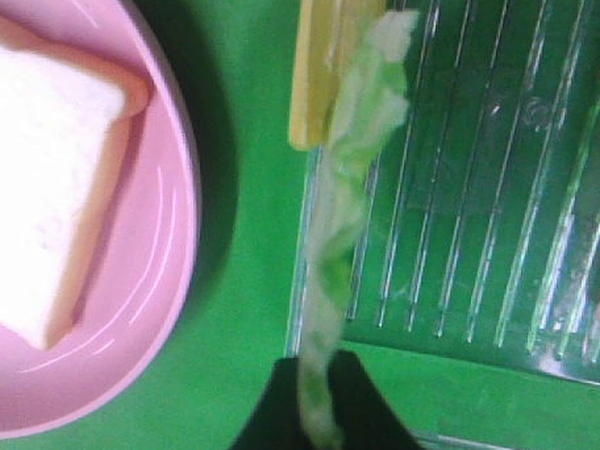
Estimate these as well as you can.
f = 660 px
Q: Would the surface at [136, 409] be farther from the viewpoint than the surface at [408, 245]? (Y/N)
A: Y
Q: What's the distance from my viewpoint to the surface at [549, 263]? I need it in cm.
A: 22.7
Q: How far would I have to move to get from the surface at [157, 149] to the surface at [408, 245] in a straight line? I need it in cm.
A: 9.5
Q: Give me the depth of the surface at [108, 383]. I need it in cm.
A: 24.3
Q: Next, the distance between the surface at [136, 409] and the surface at [537, 94]. I need it in cm.
A: 19.9
Q: What's the distance to the surface at [537, 94] from the camera position? I need it in cm.
A: 21.2
Q: How far into the scene is the surface at [126, 287], counting from the camera? I need it in cm.
A: 25.0
Q: Find the depth of the surface at [157, 149]. I need it in cm.
A: 22.9
